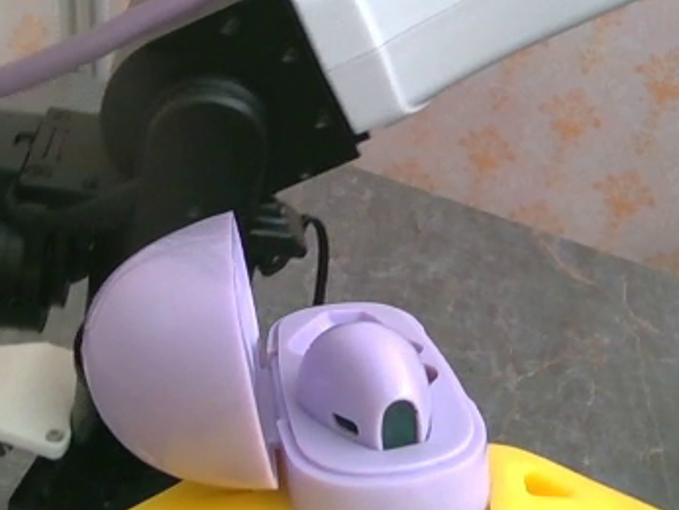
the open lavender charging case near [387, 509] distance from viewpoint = 6.8 centimeters
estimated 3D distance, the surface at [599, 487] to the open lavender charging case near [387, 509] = 2.3 centimeters
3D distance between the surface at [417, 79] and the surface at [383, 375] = 15.5 centimeters
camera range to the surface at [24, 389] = 31.5 centimeters
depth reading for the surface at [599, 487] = 7.7 centimeters
